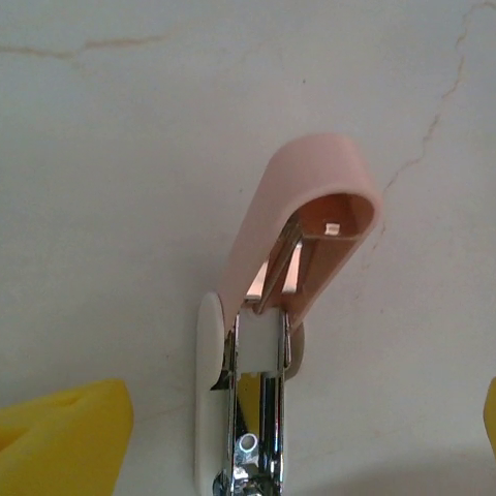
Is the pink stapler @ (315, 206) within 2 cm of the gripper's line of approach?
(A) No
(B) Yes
(A)
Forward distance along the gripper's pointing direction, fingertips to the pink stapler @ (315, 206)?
0.3 in
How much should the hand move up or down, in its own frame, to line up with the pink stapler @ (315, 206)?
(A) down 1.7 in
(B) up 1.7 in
(B)
